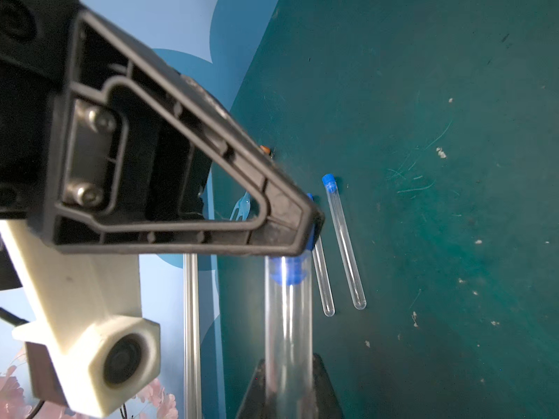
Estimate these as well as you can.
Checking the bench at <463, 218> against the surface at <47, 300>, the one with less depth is the surface at <47, 300>.
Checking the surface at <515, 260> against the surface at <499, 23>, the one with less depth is the surface at <515, 260>.
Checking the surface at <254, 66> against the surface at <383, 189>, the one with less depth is the surface at <383, 189>.
